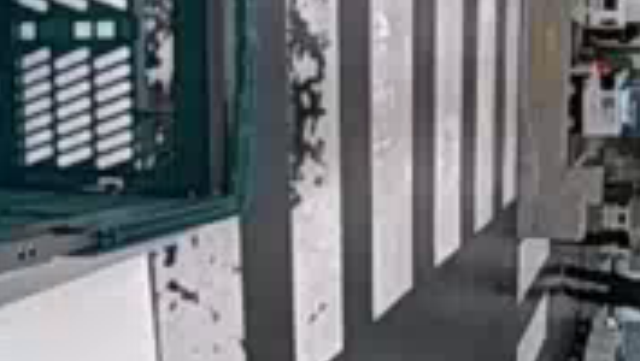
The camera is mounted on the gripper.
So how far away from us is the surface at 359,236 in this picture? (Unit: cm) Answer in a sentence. The distance between the lens and the surface at 359,236 is 312.5 centimeters.
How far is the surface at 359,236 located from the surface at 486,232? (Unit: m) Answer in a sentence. The real-world distance between the surface at 359,236 and the surface at 486,232 is approximately 2.484 meters.
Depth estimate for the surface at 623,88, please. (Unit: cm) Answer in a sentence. The surface at 623,88 has a depth from the camera of 913.1 centimeters.
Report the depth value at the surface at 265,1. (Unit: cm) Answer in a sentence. The distance from the camera to the surface at 265,1 is 236.3 centimeters.
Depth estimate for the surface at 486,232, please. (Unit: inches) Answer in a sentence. From where the picture was taken, the surface at 486,232 is about 212.3 inches away.
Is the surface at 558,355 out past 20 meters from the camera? no
